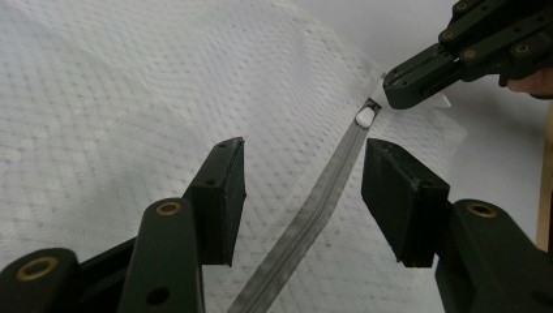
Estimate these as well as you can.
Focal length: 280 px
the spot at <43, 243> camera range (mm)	116
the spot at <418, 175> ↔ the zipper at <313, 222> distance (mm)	88
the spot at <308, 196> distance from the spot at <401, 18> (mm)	213
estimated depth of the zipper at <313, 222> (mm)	156
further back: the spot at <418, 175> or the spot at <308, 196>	spot at <308, 196>
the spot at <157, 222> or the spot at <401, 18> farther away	spot at <401, 18>
